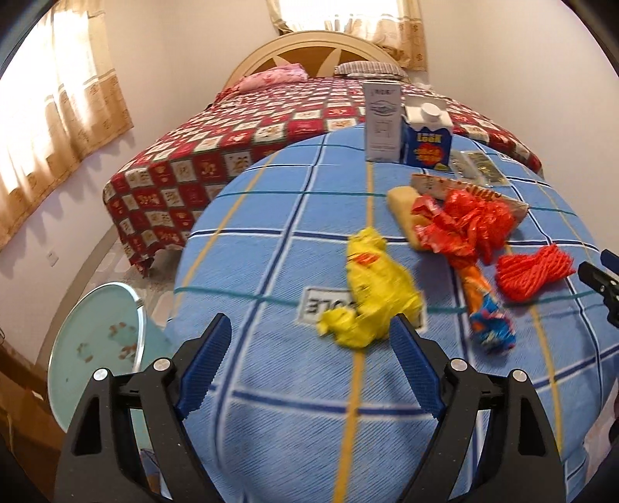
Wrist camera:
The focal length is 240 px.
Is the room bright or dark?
Bright
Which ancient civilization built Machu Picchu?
The Inca
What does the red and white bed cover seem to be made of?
It seems to be made of fabric.
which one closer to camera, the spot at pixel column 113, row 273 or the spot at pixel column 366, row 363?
spot at pixel column 366, row 363
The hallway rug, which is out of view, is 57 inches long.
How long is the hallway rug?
The hallway rug is 57 inches long.
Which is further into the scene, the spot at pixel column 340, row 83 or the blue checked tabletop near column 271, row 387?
spot at pixel column 340, row 83
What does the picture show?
A robot's or hand-held gripper's black fingers reach toward a blue checked surface holding crumpled wrappers and cartons, with a bed behind it.
